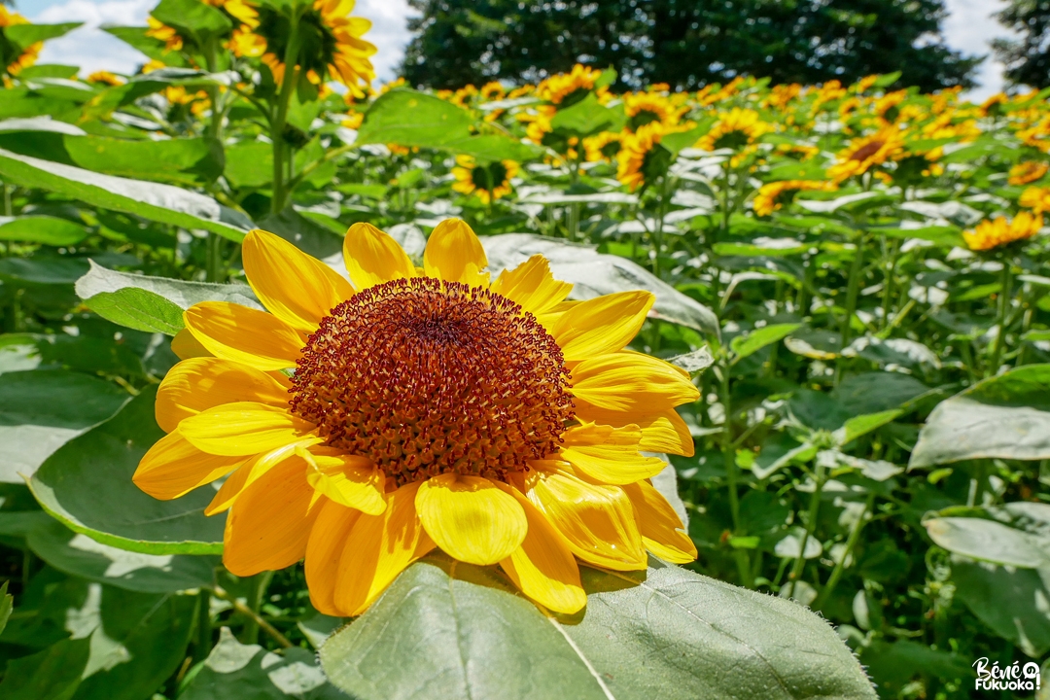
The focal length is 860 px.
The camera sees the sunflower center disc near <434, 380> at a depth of 27.4 centimeters.
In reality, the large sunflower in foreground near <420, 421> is 16.6 centimeters wide.
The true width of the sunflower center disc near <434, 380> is 8.8 centimeters.
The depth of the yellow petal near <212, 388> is 26.7 centimeters.
